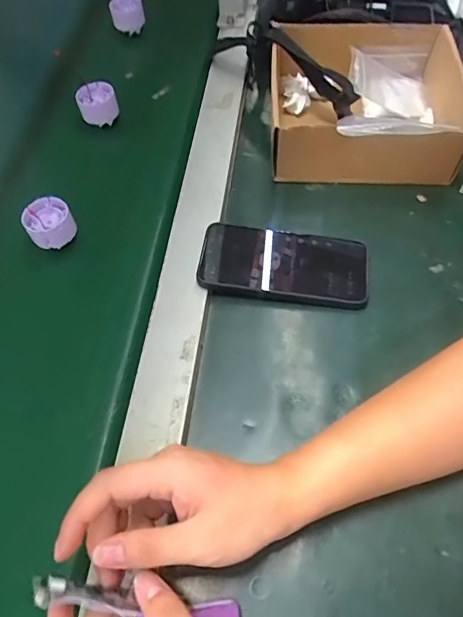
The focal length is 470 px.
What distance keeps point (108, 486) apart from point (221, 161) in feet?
1.27

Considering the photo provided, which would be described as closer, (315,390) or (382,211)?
(315,390)

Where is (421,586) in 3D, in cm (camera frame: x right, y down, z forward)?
(13.3, 19.5, 32.3)

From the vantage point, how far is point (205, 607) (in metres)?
0.30

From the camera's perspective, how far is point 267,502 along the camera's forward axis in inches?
11.48

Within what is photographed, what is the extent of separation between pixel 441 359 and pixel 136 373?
0.25 metres

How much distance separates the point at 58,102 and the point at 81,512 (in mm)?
480

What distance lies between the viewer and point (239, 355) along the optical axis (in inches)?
16.79

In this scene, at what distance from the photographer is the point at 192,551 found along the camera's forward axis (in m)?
0.27

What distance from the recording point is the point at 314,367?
0.42 meters

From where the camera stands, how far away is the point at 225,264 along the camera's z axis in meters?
0.46

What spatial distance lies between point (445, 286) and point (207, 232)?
0.24 metres

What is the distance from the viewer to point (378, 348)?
0.42 metres

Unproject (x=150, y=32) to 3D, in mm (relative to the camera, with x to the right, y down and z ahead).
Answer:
(-115, -394, 692)

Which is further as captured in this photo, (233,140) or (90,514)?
(233,140)

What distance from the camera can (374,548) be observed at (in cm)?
33.6

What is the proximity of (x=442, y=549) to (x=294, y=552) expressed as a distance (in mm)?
107

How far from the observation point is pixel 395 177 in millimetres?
532

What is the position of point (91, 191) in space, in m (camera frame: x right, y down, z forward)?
(-0.175, -0.146, 0.600)

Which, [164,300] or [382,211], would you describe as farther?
[382,211]

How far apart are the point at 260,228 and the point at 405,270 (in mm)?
150

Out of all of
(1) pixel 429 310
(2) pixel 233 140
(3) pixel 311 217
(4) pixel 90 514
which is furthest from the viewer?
(2) pixel 233 140

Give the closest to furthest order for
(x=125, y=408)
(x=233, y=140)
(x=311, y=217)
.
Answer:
(x=125, y=408)
(x=311, y=217)
(x=233, y=140)
